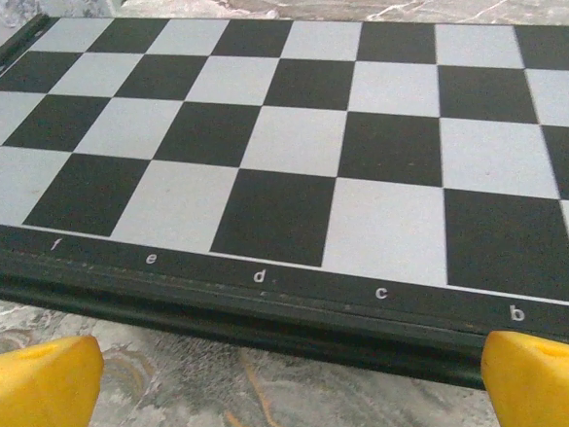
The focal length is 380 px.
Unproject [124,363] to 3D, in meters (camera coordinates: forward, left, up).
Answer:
(0.154, 0.065, -0.061)

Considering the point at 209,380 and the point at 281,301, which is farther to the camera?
the point at 209,380

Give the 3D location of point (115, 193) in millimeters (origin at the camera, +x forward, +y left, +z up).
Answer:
(154, 69, 8)

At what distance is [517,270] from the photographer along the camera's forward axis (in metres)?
0.119

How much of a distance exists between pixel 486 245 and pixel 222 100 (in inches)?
5.13

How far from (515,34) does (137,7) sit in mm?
311

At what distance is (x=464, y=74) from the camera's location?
0.180m

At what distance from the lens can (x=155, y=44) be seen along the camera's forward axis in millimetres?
221

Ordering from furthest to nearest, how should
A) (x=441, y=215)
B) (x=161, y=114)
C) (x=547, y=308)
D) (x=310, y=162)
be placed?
(x=161, y=114) → (x=310, y=162) → (x=441, y=215) → (x=547, y=308)

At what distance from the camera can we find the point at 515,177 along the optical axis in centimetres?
14.1

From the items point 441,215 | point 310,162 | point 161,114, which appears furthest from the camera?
point 161,114

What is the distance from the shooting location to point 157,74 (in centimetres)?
20.2

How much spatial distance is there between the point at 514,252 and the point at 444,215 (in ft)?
0.081

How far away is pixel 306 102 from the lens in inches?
6.97

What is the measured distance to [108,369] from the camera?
153mm

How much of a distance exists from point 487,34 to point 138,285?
20.7 centimetres

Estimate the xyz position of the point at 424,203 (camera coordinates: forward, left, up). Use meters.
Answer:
(0.138, -0.051, 0.004)

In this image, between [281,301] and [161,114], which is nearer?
[281,301]

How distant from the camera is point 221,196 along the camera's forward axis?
0.148 m

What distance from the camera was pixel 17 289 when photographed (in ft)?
0.553

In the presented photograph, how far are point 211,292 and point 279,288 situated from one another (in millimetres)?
23

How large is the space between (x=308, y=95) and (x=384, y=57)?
4.8 centimetres

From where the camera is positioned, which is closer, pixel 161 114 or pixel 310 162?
pixel 310 162
